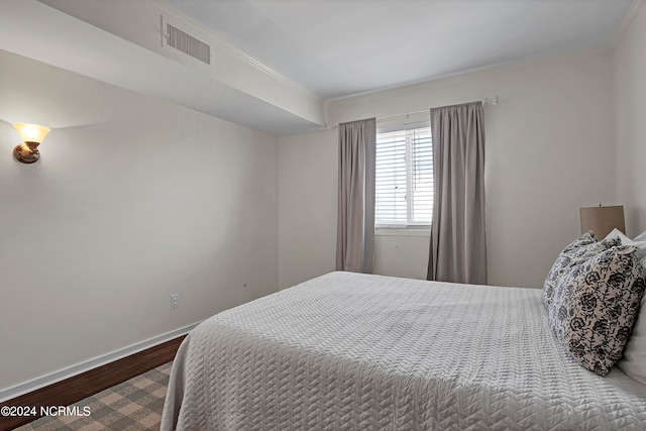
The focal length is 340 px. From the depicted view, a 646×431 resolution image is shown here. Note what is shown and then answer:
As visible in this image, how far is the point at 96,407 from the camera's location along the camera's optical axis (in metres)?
2.07

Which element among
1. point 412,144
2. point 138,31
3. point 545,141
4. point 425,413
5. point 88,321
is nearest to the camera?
point 425,413

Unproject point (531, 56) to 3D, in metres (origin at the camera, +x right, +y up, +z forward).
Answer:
(1.88, 1.44, 3.09)

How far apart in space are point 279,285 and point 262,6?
3.36m

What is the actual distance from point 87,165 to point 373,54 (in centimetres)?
251

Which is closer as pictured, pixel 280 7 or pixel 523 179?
pixel 280 7

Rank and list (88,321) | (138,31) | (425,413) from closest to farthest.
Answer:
(425,413) → (138,31) → (88,321)

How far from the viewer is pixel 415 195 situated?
3.80 metres

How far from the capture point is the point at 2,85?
86.0 inches

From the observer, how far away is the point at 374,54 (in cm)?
302

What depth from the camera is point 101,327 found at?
8.91 feet

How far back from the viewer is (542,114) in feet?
10.4

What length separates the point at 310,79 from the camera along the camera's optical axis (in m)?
3.58

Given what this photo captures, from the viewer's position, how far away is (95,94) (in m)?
2.68

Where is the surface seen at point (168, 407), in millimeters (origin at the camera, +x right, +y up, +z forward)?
(-737, -912, 1629)

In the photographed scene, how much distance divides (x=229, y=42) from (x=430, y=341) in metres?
2.65

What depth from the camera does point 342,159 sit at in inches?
161

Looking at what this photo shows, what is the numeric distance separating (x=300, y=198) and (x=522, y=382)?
363cm

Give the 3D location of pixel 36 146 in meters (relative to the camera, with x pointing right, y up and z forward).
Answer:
(-1.90, 0.46, 2.27)

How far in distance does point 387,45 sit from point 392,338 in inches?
94.7

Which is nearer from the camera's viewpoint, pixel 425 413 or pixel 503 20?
pixel 425 413

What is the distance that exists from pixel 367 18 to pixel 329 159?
77.7 inches

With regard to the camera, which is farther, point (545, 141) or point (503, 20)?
point (545, 141)
